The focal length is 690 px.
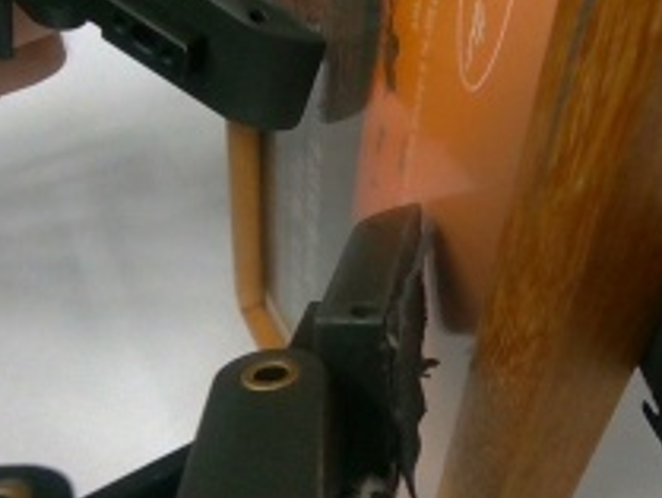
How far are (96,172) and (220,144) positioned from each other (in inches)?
1.98

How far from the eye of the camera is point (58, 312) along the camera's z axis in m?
0.252

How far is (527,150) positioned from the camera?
0.065 m

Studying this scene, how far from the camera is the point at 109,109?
33.3 cm

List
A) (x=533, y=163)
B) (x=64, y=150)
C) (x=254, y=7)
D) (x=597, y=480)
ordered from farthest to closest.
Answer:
(x=64, y=150) > (x=597, y=480) > (x=254, y=7) > (x=533, y=163)

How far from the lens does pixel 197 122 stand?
313mm

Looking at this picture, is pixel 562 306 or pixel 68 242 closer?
pixel 562 306

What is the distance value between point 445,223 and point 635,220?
1.05 inches

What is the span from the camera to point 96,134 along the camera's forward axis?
0.322 metres

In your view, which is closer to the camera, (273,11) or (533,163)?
(533,163)

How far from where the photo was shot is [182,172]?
291mm

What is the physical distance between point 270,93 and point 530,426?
0.213 ft

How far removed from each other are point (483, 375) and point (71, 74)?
0.331m

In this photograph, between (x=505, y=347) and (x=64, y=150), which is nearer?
(x=505, y=347)

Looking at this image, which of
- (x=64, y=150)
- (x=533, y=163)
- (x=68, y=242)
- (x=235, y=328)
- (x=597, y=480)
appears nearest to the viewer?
(x=533, y=163)

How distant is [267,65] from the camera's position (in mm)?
106

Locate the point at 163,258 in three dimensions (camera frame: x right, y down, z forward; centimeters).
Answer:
(-5.7, 0.3, 25.9)

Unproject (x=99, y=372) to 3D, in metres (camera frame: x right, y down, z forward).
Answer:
(-0.069, 0.038, 0.230)

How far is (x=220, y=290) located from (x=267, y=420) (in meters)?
0.182

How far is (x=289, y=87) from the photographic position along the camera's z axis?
11.2cm

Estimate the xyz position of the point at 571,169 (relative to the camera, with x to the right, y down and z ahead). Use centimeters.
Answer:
(2.2, -0.7, 6.0)

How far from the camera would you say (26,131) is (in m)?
0.334
